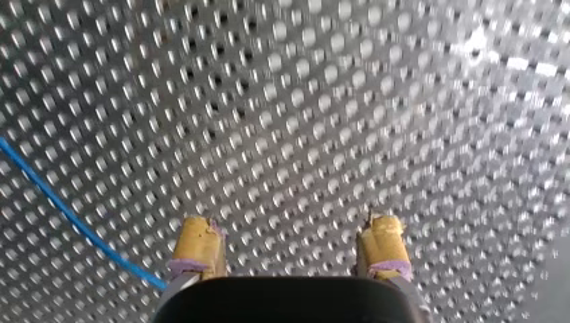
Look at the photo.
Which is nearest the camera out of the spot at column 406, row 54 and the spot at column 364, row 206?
the spot at column 406, row 54
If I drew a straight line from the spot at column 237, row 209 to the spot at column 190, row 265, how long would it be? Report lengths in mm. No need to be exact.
about 204 mm
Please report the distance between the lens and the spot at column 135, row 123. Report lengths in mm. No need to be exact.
about 304 mm
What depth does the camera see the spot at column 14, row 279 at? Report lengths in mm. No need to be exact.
about 364 mm
